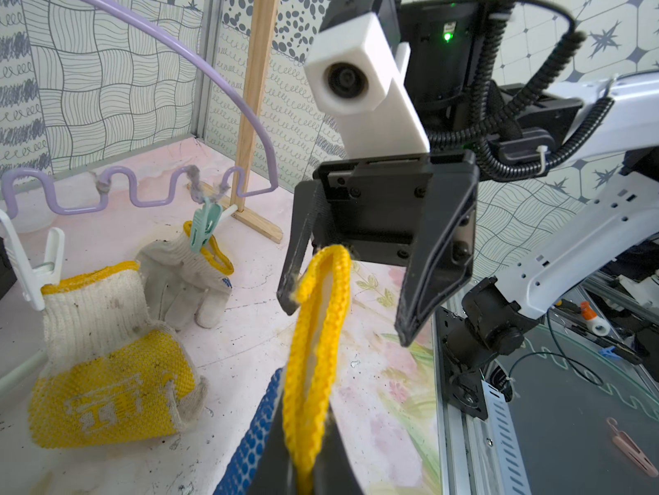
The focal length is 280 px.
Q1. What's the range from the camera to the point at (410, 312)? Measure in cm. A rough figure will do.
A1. 12cm

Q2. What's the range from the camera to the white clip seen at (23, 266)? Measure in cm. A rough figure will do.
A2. 17cm

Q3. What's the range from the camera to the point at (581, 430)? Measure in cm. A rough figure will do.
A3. 53cm

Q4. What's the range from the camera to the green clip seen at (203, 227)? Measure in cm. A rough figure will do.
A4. 27cm

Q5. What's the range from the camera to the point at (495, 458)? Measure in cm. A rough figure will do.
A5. 42cm

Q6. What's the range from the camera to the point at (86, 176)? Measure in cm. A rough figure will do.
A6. 46cm

